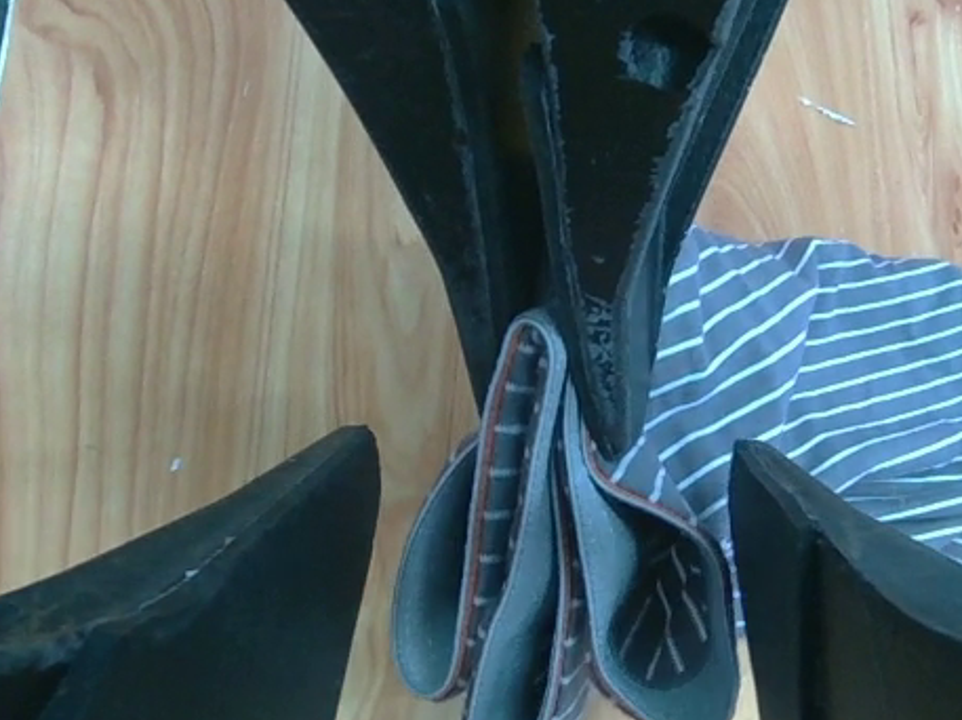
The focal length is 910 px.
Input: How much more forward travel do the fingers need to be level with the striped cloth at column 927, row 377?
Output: Approximately 71 mm.
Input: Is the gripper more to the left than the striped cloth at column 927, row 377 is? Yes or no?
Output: Yes.
